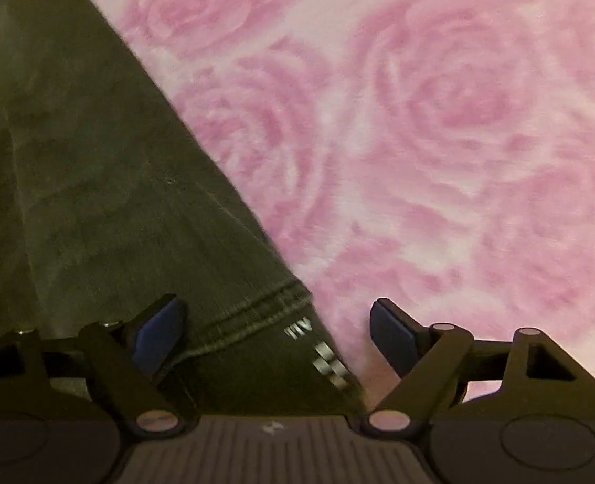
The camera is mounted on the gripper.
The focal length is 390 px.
The bed at pixel column 461, row 98 has a depth from the camera of 0.175 meters.
Taking depth into account, pixel column 285, row 182 and the bed at pixel column 461, row 98 are 0.100 meters apart.
From where the picture was taken, pixel column 19, row 266 is about 0.178 meters away.
The camera sees pixel column 472, row 90 at a depth of 0.175 meters.
Pixel column 269, row 174 has a depth from the camera of 0.176 meters.
The distance from pixel column 479, row 222 to pixel column 19, row 266 is 0.242 meters.
The real-world distance between pixel column 472, row 90 and pixel column 450, row 119 is approximately 0.023 meters.
